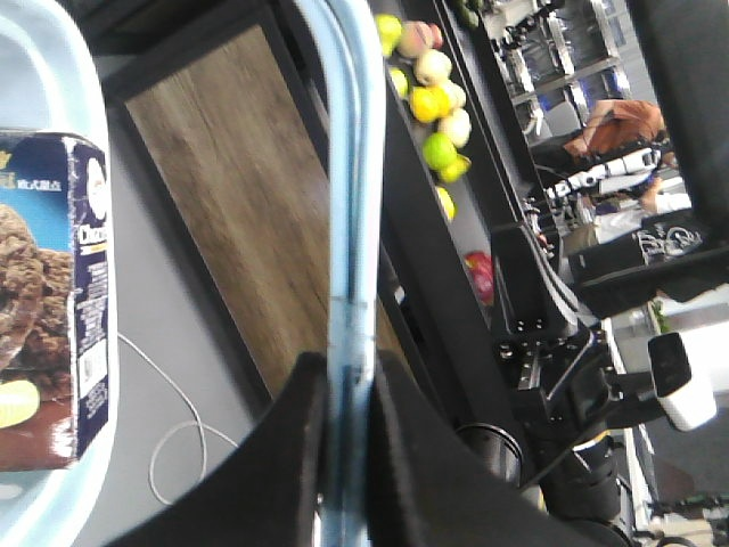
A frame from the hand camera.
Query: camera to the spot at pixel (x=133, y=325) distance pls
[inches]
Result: Roughly 51.8 in.
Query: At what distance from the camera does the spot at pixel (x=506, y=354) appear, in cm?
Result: It's about 38.3 cm away.
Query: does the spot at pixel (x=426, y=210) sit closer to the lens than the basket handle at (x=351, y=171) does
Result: no
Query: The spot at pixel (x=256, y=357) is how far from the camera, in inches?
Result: Close to 56.1 in.
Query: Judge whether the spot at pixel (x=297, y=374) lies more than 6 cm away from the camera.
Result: yes
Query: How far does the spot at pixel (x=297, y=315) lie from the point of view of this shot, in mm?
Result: Roughly 1318 mm.
